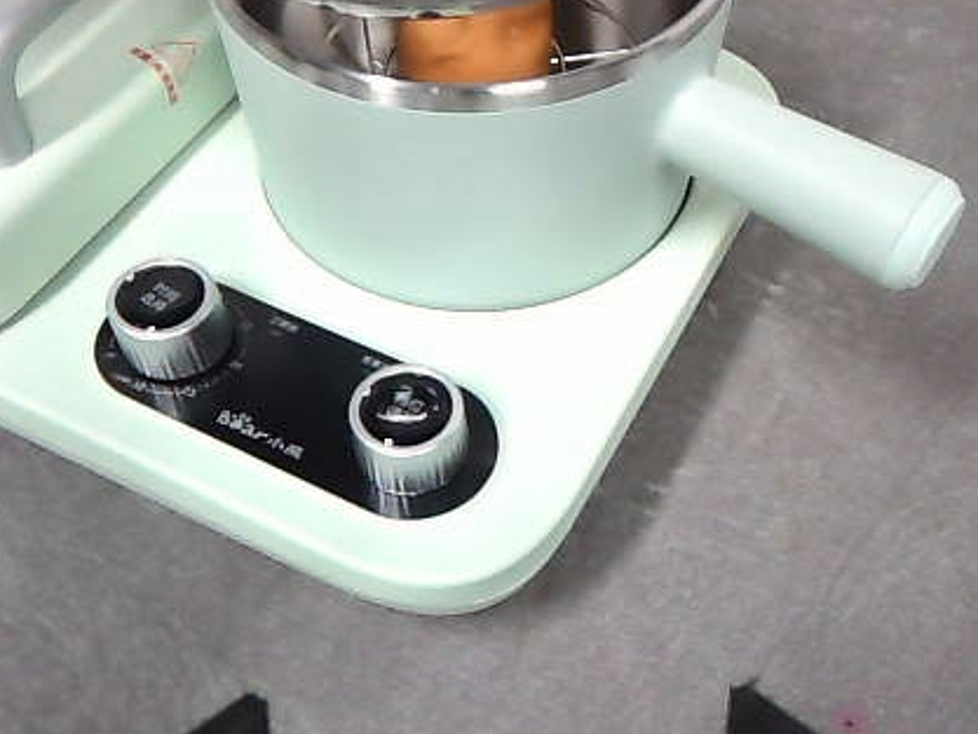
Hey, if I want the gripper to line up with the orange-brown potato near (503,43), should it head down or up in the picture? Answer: up
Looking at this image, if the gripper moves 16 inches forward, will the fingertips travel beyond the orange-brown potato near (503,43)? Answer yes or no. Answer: yes
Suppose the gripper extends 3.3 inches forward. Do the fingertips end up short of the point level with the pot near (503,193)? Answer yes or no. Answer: yes
